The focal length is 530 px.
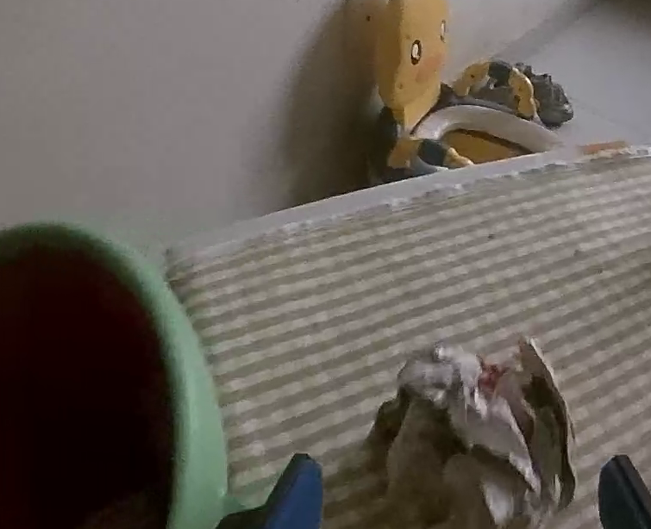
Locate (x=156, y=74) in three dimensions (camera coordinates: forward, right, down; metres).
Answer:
(0.483, -0.174, -0.187)

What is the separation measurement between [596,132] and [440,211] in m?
1.011

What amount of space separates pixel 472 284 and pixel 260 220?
4.55 inches

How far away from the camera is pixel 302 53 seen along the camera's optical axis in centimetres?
64.5

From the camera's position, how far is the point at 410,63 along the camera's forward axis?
69.9 cm

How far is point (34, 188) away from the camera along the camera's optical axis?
0.423 meters

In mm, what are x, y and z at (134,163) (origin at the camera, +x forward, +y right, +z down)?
(515, -199, -105)

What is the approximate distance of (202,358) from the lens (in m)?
0.210

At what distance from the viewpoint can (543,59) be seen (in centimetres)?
130.8

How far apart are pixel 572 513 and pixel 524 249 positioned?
5.44 inches

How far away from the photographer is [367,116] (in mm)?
852

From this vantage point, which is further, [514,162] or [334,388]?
[514,162]

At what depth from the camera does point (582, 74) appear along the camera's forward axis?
1264 millimetres

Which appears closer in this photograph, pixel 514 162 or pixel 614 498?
pixel 614 498

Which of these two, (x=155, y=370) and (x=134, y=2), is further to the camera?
(x=134, y=2)

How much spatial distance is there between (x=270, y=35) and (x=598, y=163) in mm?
420

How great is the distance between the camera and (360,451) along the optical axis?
197 mm
